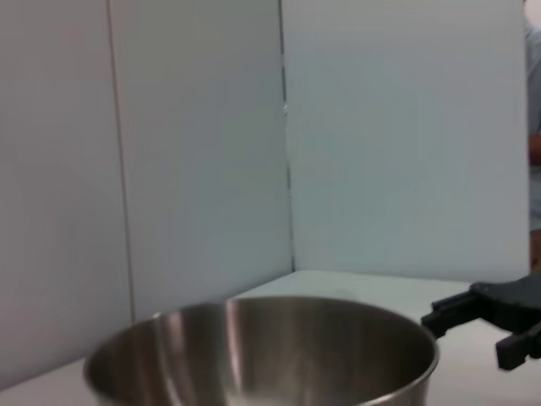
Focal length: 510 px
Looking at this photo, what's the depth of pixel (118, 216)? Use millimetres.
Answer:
Estimated at 613 mm.
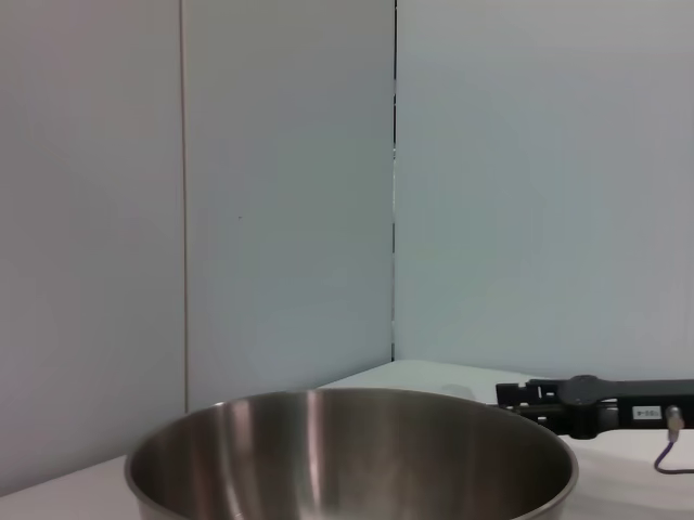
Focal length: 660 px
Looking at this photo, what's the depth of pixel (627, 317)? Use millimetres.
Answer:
Estimated at 784 mm.
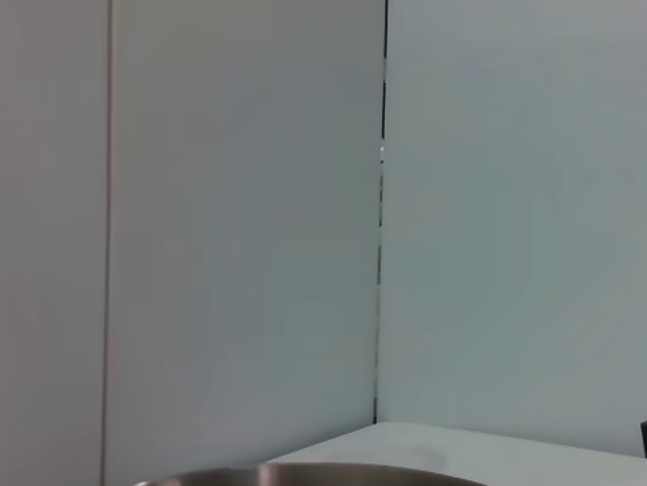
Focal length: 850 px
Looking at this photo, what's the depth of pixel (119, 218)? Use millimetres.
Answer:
Estimated at 639 mm.
